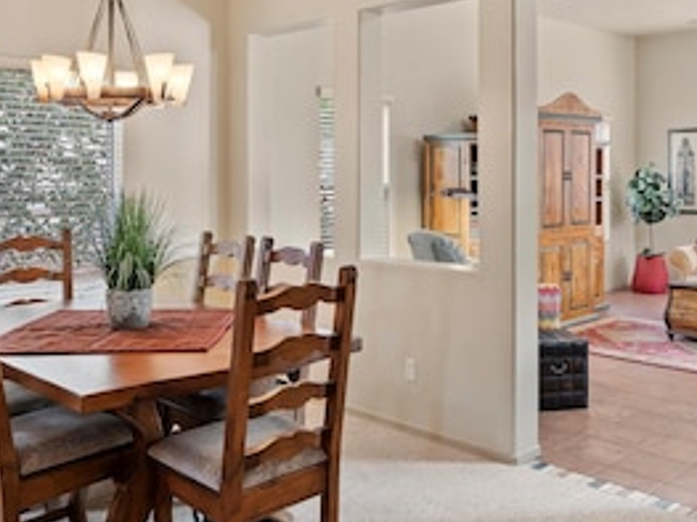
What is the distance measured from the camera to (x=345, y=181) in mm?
4638

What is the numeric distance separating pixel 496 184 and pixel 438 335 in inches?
35.6

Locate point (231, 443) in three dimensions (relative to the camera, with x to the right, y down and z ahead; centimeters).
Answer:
(-34, 54, 248)

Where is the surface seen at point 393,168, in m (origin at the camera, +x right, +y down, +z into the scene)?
(0.40, -0.80, 6.56)

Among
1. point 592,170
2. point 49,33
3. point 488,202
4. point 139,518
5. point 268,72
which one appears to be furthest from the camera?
point 592,170

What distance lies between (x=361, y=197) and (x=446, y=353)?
1.05m

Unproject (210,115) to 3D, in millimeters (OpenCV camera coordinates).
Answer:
(-929, -1019, 5412)

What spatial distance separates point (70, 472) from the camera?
2.79 metres

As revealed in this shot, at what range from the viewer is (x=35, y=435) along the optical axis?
279 centimetres

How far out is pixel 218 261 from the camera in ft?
15.5

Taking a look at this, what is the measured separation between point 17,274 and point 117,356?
4.63 ft

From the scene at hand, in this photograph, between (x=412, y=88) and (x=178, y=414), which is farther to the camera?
(x=412, y=88)

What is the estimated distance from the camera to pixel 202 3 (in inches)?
208

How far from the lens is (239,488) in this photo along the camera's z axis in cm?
253

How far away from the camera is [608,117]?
8773mm

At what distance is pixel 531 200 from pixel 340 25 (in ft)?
5.38

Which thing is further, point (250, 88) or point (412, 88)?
point (412, 88)

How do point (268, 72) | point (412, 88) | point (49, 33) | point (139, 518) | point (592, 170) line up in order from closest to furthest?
point (139, 518), point (49, 33), point (268, 72), point (412, 88), point (592, 170)

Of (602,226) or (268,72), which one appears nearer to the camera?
(268,72)

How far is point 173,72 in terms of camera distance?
3.28 metres

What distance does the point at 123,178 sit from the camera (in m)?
5.03

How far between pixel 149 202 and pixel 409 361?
1.98m

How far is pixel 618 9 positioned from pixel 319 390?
6.19 m
